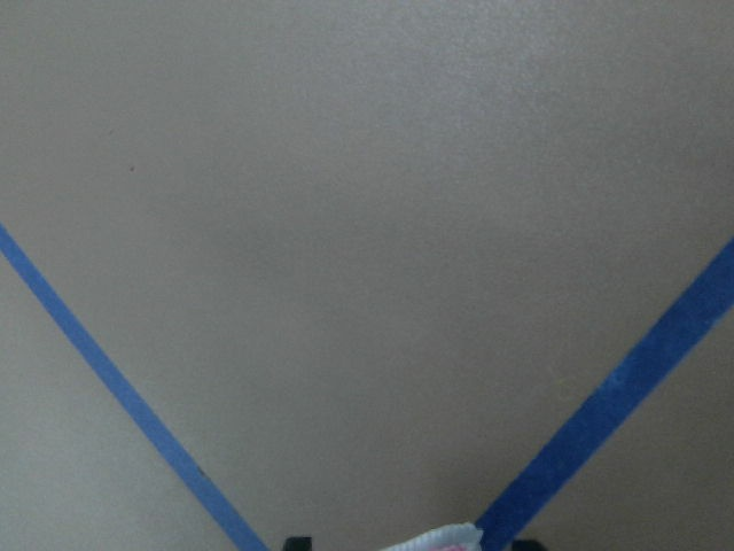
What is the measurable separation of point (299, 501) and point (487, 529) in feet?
0.208

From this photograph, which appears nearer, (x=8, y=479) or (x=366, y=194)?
(x=366, y=194)

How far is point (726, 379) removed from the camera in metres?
0.127

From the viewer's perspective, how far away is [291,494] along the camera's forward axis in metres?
0.180

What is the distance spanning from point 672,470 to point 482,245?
0.075 m

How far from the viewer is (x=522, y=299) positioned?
0.487 feet

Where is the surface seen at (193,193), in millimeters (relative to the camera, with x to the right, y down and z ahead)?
(-66, -31, 202)

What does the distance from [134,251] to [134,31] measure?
0.298 ft

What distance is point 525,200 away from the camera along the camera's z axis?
14.8cm

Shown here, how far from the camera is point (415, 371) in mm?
162

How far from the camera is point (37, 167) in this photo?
9.55 inches

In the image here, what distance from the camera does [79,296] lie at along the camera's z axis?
22.9 centimetres

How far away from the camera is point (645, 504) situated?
0.134 metres

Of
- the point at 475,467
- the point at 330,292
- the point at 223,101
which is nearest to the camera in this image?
the point at 475,467

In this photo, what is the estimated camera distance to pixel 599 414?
0.457ft

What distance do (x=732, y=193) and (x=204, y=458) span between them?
186 millimetres

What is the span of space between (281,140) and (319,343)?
0.072 metres

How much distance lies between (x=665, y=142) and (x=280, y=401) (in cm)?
14.0

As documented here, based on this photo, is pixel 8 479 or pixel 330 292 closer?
pixel 330 292

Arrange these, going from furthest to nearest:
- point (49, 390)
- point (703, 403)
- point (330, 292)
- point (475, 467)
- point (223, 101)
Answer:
point (49, 390) > point (223, 101) > point (330, 292) > point (475, 467) > point (703, 403)

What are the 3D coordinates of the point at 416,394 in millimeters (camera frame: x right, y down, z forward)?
(15, 37, 161)

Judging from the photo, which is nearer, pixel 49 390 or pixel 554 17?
pixel 554 17

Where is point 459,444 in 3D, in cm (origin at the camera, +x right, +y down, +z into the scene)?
(2.7, 5.0, 15.5)
